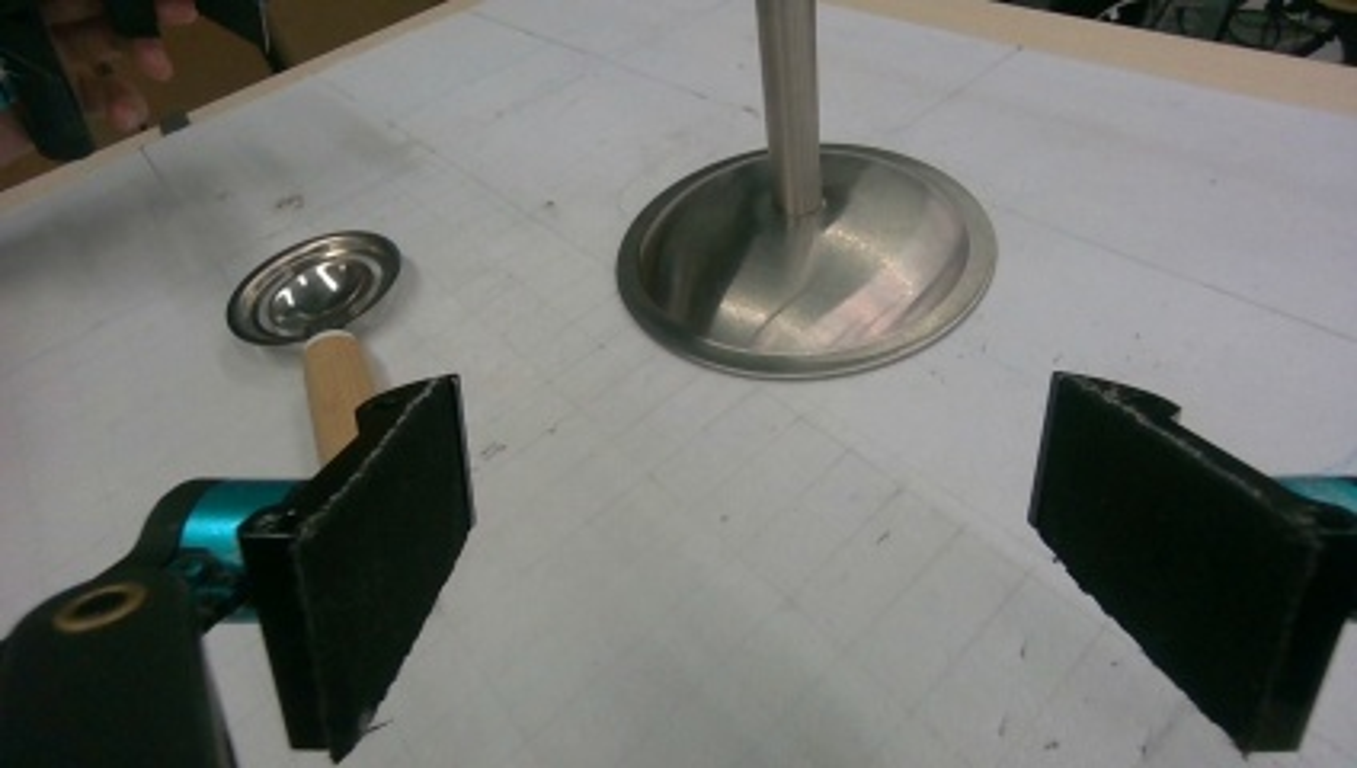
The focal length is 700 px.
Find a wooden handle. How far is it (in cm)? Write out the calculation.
Pixel: (340, 388)
Opposite edges: (308, 400), (374, 388)
Apparent size = √((374 − 308)² + (400 − 388)²) = 67 px
Physical size ≈ 2.2 cm
Depth = focal length × physical size ÷ apparent size = 700 × 2.2 ÷ 67 = 23.0 cm
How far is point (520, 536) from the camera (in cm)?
20.9
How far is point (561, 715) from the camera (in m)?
0.172
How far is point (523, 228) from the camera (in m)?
0.322
